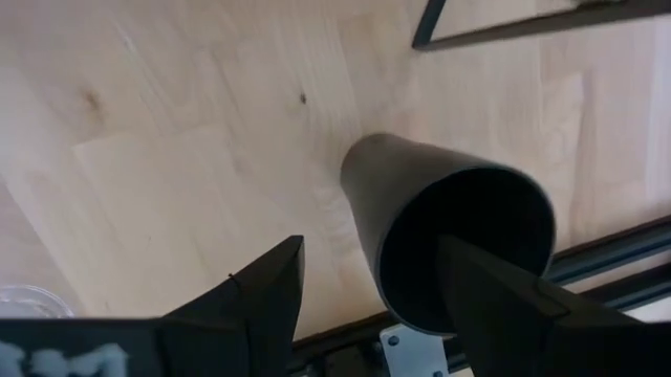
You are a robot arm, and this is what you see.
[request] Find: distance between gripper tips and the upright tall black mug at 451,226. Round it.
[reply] 9cm
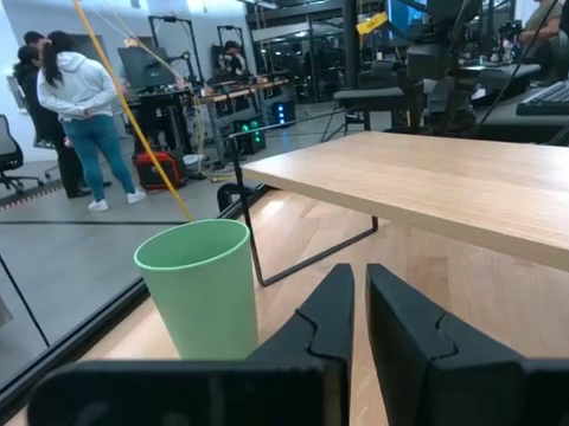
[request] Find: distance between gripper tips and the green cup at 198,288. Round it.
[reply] 19cm
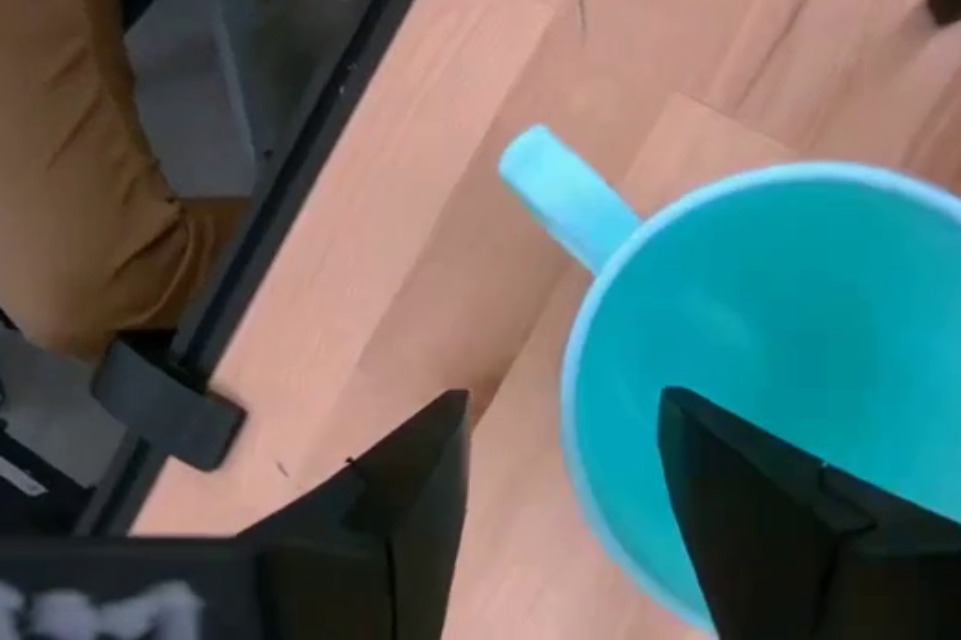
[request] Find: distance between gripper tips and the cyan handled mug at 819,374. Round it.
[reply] 8cm
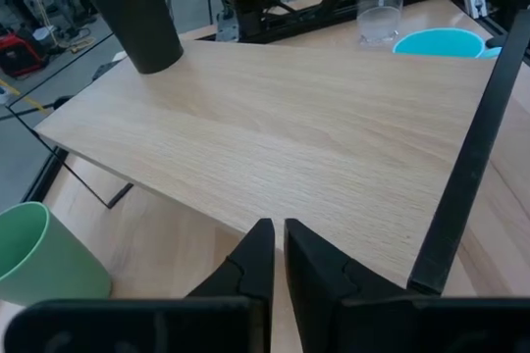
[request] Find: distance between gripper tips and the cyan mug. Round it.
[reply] 37cm
